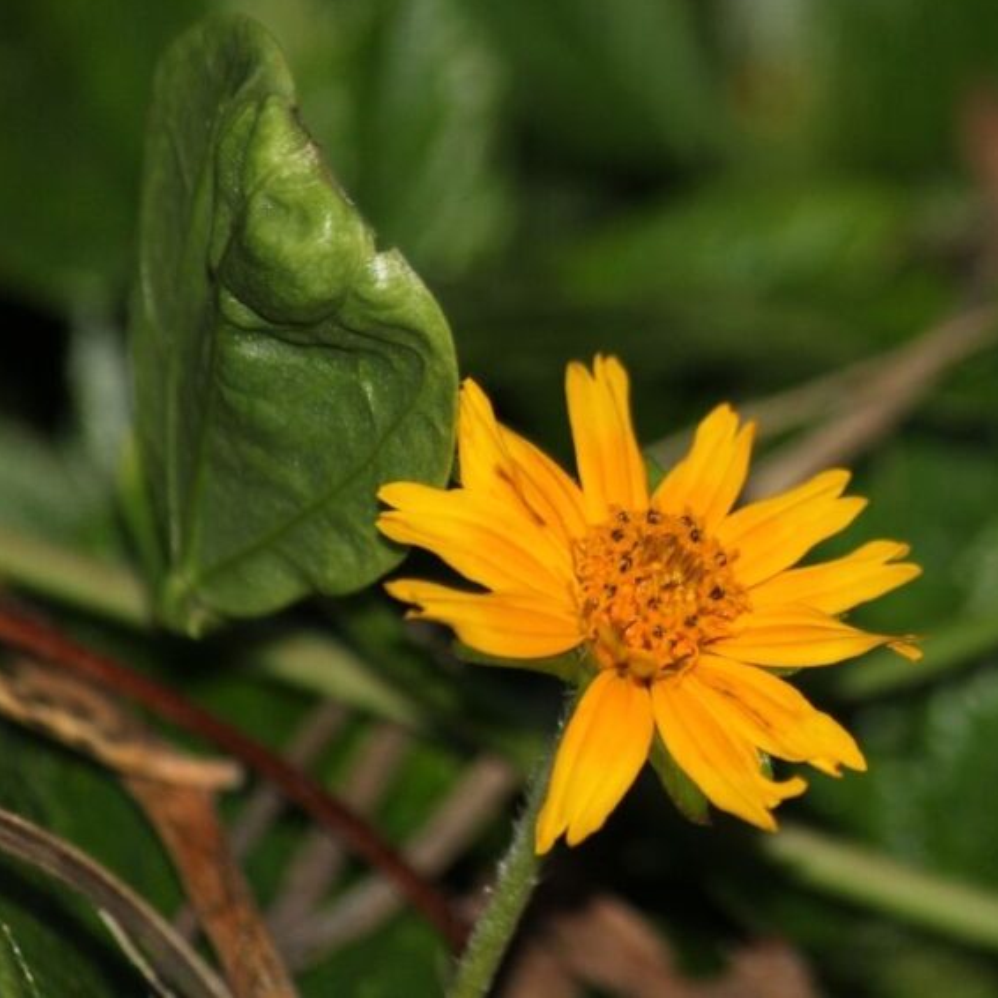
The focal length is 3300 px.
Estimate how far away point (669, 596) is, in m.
0.152
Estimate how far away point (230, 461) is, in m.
0.166
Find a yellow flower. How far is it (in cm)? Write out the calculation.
Location: (649, 598)
Opposite edges: (385, 485), (863, 760)
Span in the image = √((863 − 385)² + (760 − 485)²) = 551 px
Real span ≈ 2.5 cm
Distance = focal length × real span ÷ span in the image = 3300 × 2.5 ÷ 551 = 15.0 cm
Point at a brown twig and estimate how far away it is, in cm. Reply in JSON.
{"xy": [919, 369], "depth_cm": 20.9}
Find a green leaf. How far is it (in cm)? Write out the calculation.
Location: (272, 348)
Opposite edges: (228, 18), (298, 598)
Span in the image = √((298 − 228)² + (598 − 18)²) = 584 px
Real span ≈ 2.8 cm
Distance = focal length × real span ÷ span in the image = 3300 × 2.8 ÷ 584 = 15.8 cm
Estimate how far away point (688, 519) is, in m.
0.157
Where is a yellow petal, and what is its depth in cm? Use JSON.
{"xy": [803, 639], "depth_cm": 15.3}
